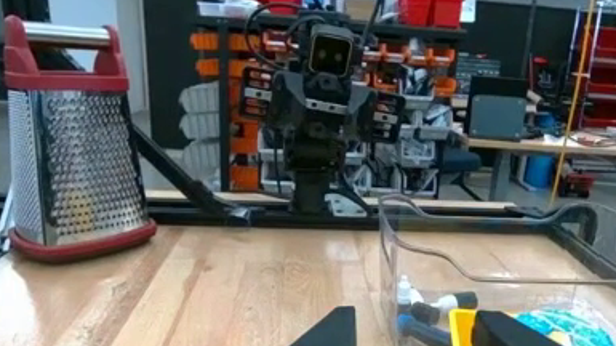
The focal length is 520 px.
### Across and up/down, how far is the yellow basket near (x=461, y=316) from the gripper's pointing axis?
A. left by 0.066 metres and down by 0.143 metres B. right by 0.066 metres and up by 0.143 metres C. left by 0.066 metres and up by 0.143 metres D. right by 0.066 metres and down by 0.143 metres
D.

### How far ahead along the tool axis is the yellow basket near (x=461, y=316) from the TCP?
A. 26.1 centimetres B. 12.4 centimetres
A.

